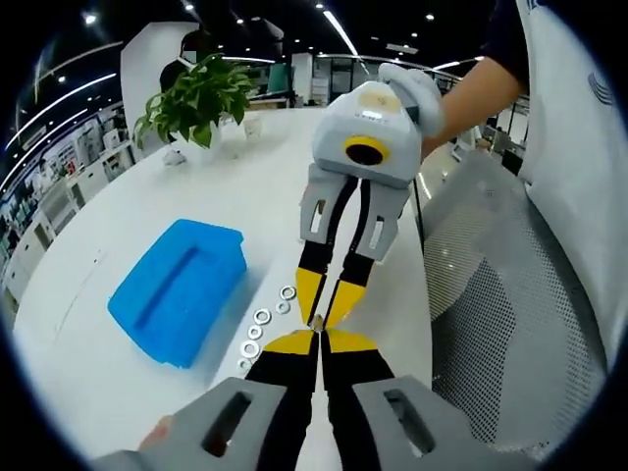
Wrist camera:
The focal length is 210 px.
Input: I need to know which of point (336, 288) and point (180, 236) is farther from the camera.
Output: Point (180, 236).
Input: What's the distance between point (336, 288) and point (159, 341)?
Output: 21.3 cm.
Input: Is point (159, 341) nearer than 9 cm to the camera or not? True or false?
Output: False.
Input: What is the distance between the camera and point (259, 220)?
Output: 33.3 cm.
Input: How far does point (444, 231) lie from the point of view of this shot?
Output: 29.7 cm.
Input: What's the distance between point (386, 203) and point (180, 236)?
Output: 27.1 cm.
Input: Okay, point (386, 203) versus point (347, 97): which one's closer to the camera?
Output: Point (347, 97).
